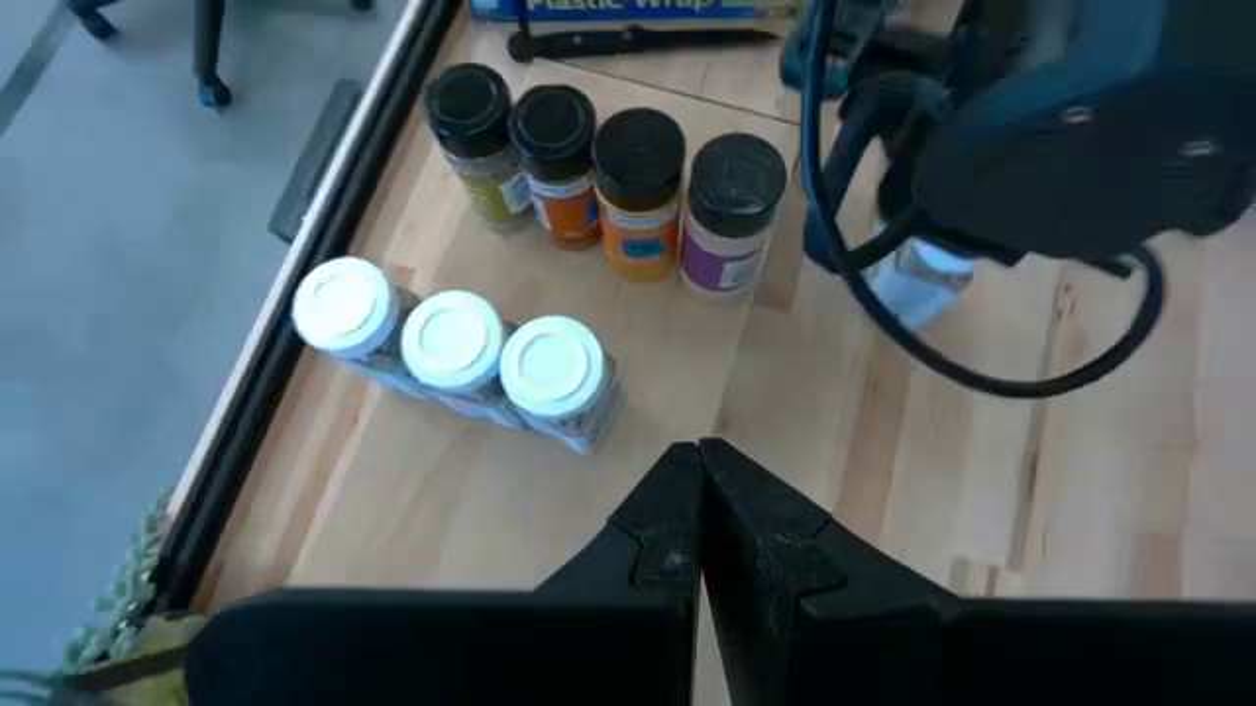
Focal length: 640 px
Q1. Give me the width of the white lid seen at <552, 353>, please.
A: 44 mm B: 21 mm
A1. A

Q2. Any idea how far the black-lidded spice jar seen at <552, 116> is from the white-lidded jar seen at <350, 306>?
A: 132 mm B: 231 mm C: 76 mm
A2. A

